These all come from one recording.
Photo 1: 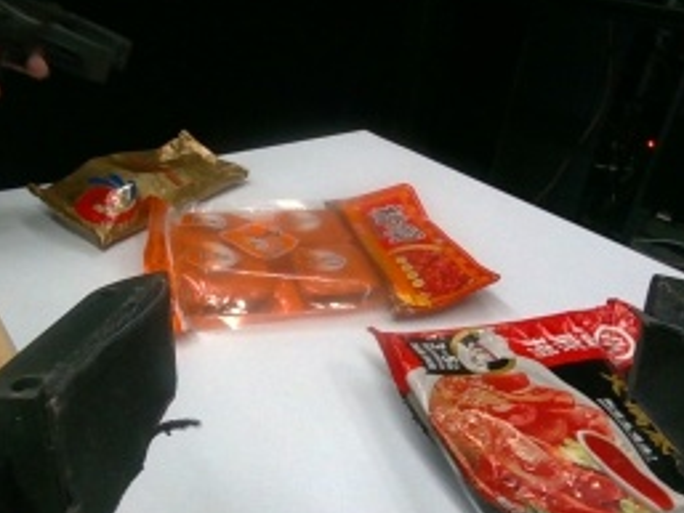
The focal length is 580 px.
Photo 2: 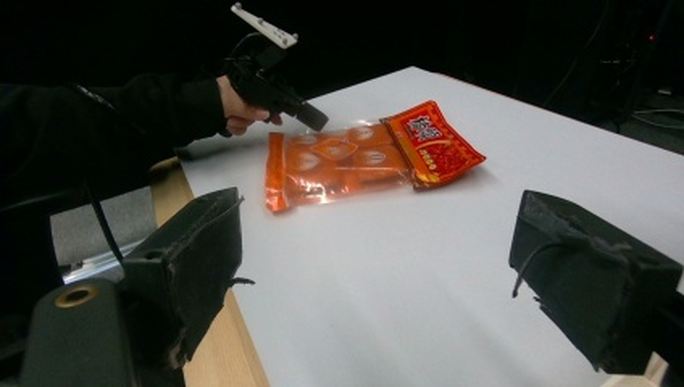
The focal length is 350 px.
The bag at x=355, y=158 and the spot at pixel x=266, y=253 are 16.0 cm apart.
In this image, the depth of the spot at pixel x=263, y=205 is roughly 41.1 cm.
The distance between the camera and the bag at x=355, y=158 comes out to 42.9 cm.
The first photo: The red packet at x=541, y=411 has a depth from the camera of 29.9 cm.
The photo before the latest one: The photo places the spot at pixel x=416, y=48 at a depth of 158.2 cm.
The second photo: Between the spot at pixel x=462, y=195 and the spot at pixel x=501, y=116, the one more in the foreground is the spot at pixel x=462, y=195.
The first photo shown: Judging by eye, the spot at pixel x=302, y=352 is 37.0 cm from the camera.
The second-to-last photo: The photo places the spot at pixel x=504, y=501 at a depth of 24.5 cm.
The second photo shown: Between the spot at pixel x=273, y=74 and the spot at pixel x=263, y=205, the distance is 17.4 cm.
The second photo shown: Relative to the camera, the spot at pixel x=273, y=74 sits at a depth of 45.4 cm.
